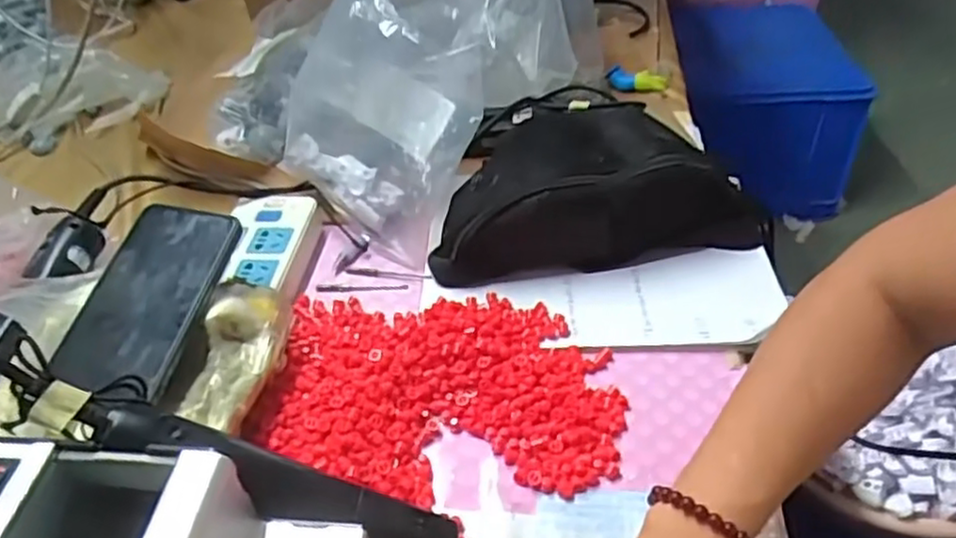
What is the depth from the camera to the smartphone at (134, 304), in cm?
49.6
